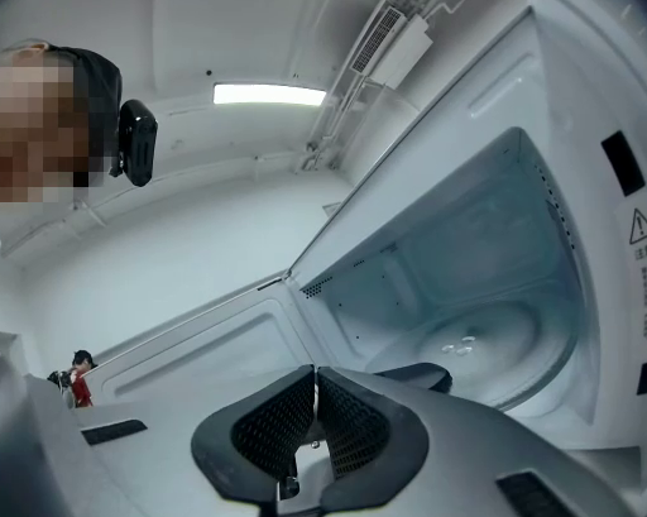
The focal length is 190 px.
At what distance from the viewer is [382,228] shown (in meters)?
0.12

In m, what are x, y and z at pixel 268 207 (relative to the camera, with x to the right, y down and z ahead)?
(-0.826, -0.771, 2.794)

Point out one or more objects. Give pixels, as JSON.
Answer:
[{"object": "plate", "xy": [490, 344]}]

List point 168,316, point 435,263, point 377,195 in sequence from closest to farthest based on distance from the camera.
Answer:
point 377,195 → point 435,263 → point 168,316

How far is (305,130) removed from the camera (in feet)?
9.55

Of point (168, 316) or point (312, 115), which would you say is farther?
point (312, 115)

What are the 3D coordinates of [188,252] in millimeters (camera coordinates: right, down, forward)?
(-1665, -96, 2076)

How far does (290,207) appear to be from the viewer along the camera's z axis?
2953 mm

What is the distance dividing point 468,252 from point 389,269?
15.8 cm

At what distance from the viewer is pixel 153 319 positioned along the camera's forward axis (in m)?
1.63

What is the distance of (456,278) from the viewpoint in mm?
344

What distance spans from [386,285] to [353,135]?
370.7cm

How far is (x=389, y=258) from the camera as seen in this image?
397 mm

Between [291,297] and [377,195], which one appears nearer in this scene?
[377,195]

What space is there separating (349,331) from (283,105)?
3.07 meters

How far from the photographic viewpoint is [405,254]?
40.6 cm

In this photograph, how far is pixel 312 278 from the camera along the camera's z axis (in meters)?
0.23

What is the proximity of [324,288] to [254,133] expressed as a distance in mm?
3076
